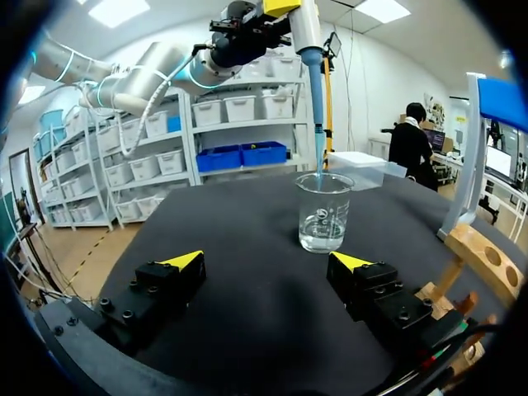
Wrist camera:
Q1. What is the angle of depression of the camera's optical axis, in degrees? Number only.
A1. 24

